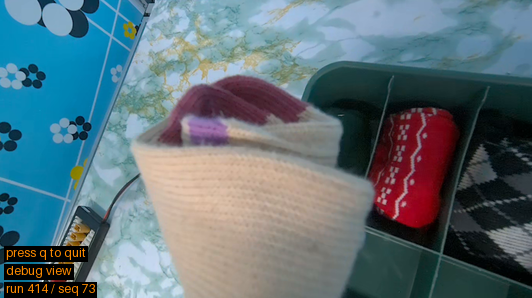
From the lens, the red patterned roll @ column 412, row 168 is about 8 inches away.
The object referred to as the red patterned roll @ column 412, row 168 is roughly 4 inches long.
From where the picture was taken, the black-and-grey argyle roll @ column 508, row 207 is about 7 inches away.
